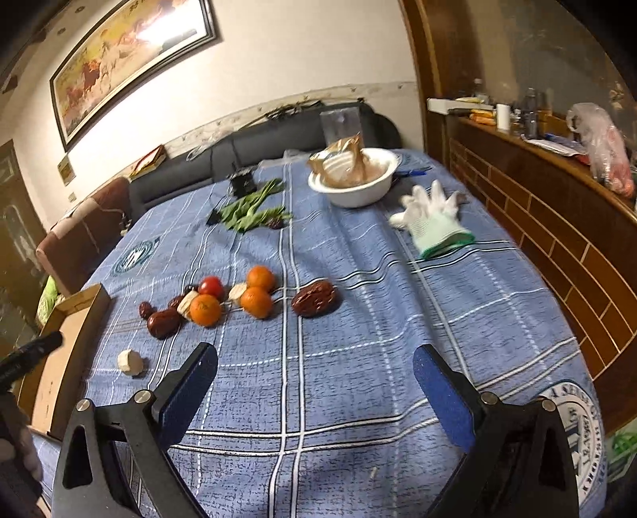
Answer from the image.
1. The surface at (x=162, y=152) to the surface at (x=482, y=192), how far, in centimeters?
Close to 193.3 centimeters.
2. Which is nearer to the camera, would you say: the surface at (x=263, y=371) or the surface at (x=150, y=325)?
The surface at (x=263, y=371) is nearer.
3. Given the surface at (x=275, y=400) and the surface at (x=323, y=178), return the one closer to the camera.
The surface at (x=275, y=400) is closer to the camera.
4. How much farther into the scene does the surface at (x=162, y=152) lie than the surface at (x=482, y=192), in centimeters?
The surface at (x=162, y=152) sits 74.6 centimeters further back.
